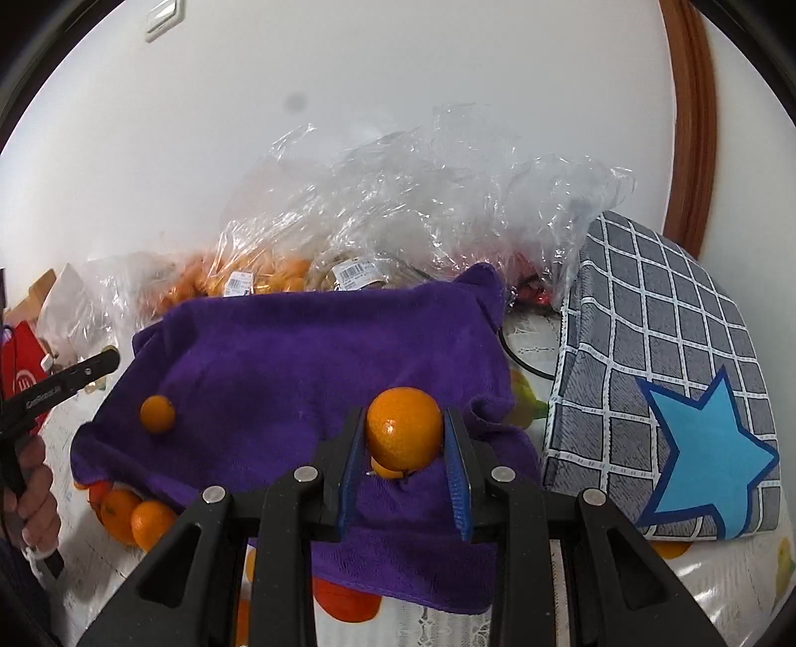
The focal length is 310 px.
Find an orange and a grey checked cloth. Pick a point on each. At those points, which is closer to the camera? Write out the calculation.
Orange: at (404, 418), depth ≈ 10.6 cm
Grey checked cloth: at (642, 311), depth ≈ 20.8 cm
Depths: 10.6 < 20.8
Answer: orange
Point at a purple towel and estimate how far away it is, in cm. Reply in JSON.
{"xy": [261, 378], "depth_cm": 24.3}
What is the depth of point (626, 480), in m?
0.128
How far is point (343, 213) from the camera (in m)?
0.333
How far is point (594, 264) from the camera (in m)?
0.225
